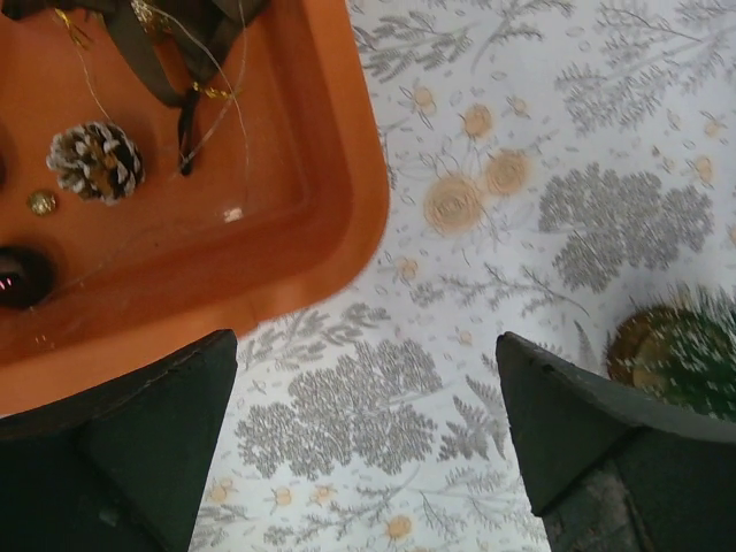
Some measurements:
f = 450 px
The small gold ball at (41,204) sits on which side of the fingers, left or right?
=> left
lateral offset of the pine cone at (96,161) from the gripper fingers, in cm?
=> left by 14.3
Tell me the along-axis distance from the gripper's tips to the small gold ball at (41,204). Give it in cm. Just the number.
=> 12.0
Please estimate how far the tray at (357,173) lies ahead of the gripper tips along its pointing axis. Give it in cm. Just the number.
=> 7.1
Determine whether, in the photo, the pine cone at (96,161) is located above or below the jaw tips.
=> Above
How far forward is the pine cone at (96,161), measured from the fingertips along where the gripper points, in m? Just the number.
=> 0.116
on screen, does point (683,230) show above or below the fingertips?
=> Above
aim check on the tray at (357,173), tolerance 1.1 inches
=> Yes
